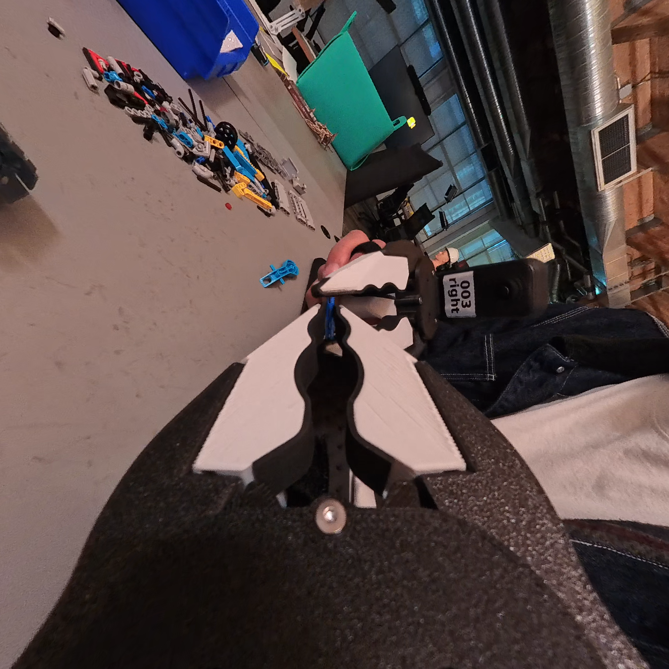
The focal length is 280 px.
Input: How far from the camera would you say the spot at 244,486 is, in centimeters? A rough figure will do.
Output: 6 centimeters.
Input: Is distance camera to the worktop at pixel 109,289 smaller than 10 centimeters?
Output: No.
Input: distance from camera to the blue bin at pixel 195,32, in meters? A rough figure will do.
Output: 0.36 meters.
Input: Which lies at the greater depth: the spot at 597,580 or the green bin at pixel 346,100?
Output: The green bin at pixel 346,100.
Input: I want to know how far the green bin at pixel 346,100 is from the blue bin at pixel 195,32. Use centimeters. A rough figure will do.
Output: 101 centimeters.
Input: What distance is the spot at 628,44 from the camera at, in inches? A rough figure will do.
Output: 110 inches.
